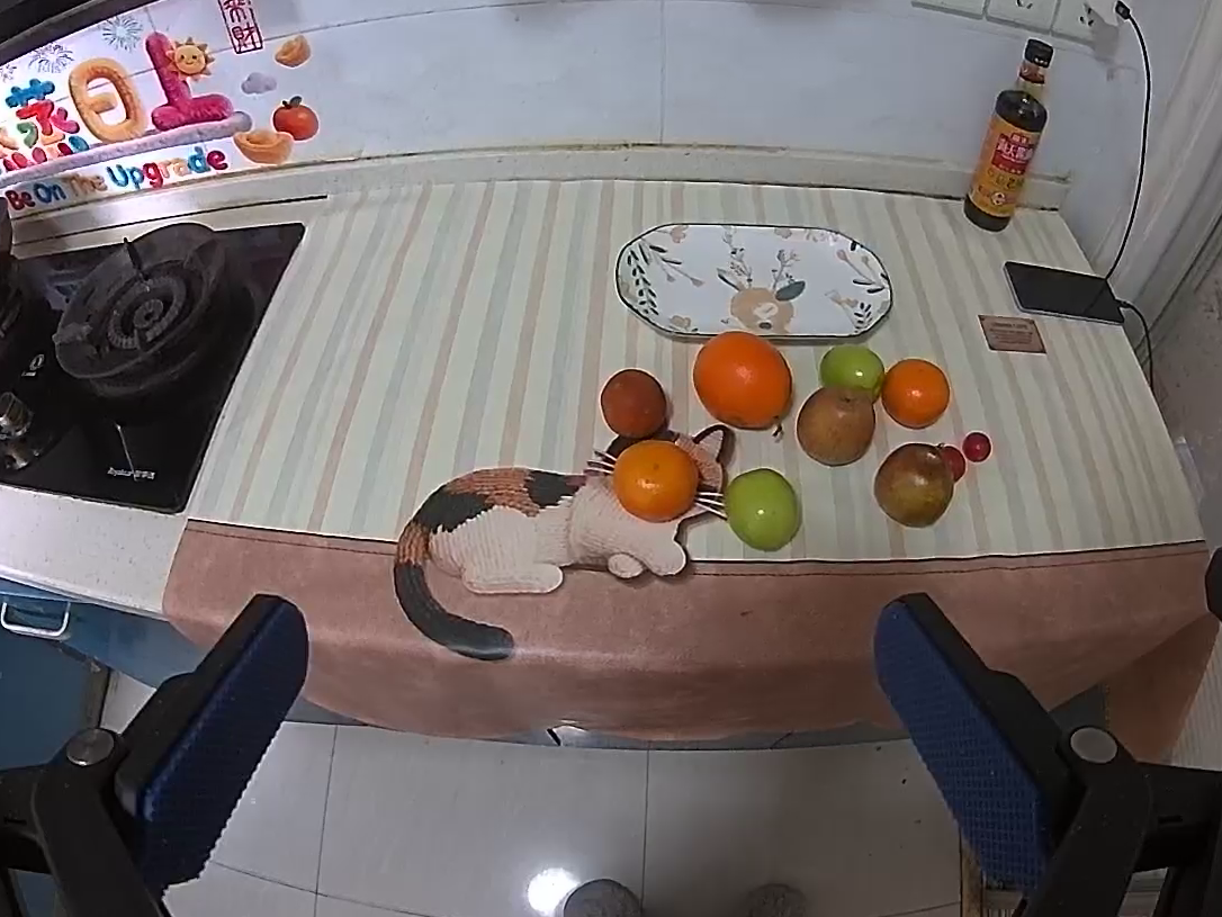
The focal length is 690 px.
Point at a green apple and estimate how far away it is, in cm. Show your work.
Pixel: (762, 502)
Opposite edges: (755, 469), (770, 549)
Size in pixels = √((770 − 755)² + (549 − 469)²) = 81 px
Physical size ≈ 6.1 cm
Depth = focal length × physical size ÷ size in pixels = 690 × 6.1 ÷ 81 = 52.0 cm
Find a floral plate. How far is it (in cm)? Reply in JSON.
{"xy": [793, 284], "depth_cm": 67.0}
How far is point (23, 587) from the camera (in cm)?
52.9
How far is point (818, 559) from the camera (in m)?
0.505
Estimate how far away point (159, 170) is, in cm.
79.7
